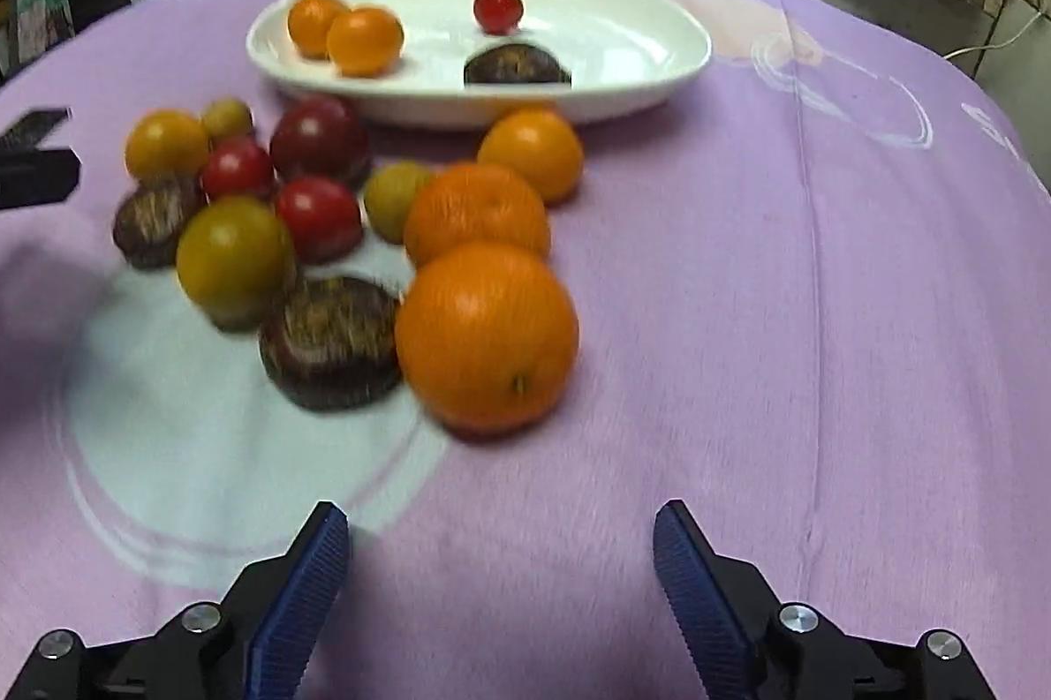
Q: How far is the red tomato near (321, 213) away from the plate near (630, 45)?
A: Approx. 23.4 centimetres
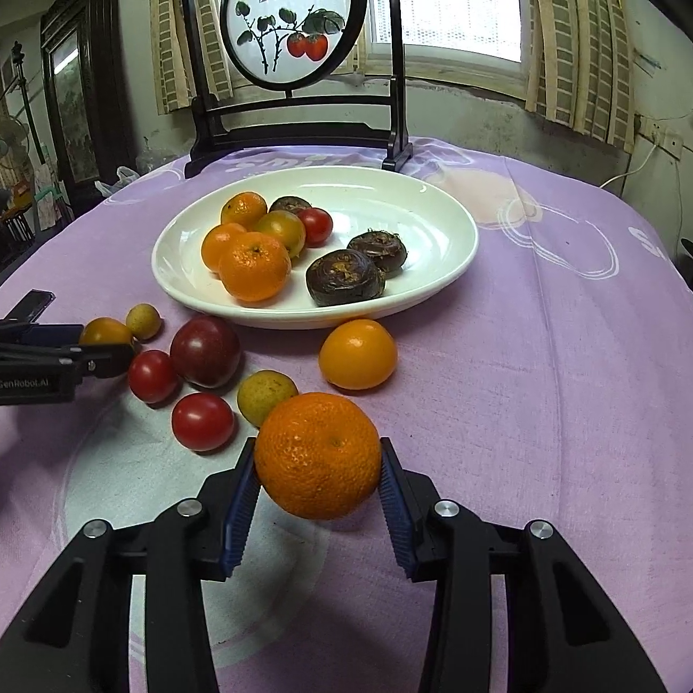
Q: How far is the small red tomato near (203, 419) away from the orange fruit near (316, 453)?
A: Approx. 6.8 centimetres
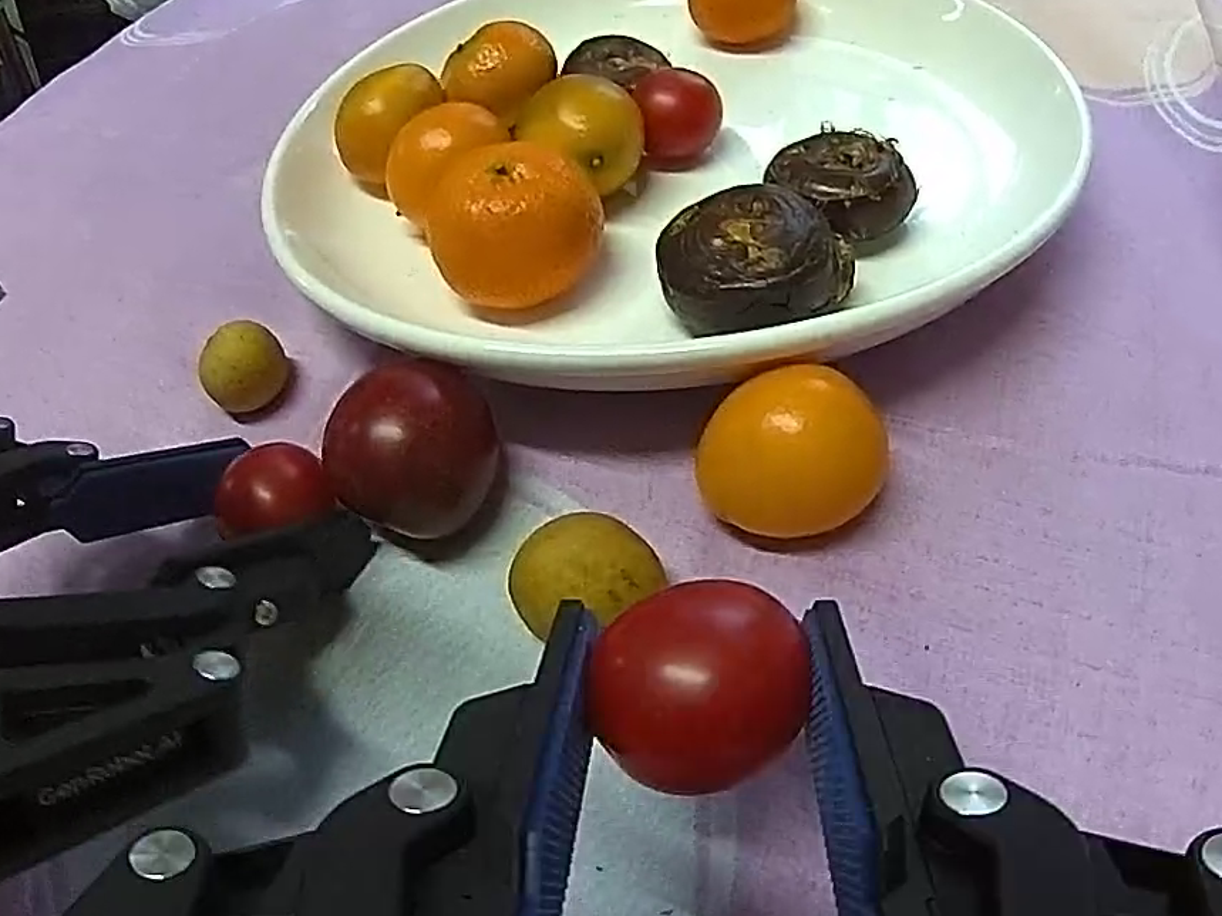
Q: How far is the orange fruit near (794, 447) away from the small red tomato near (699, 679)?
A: Approx. 7.2 centimetres
